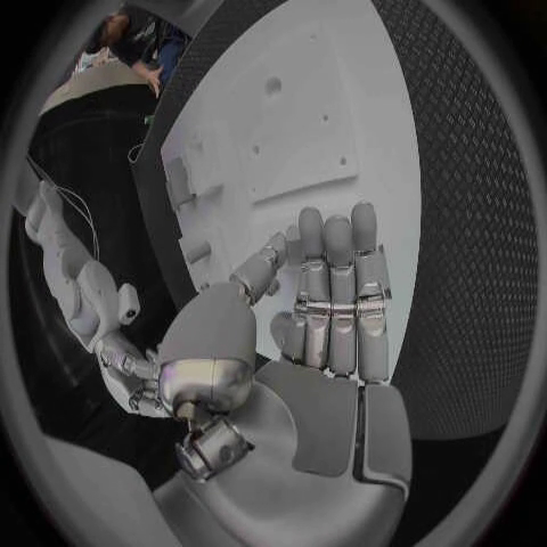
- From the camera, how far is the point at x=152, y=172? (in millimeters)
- 288 mm
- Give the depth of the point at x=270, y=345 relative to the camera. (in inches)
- 10.1 in
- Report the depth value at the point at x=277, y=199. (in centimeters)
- 14.7 cm
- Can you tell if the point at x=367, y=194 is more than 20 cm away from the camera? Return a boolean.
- False
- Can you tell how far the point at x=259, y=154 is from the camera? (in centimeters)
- 13.1 cm
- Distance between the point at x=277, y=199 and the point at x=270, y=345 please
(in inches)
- 7.6 in
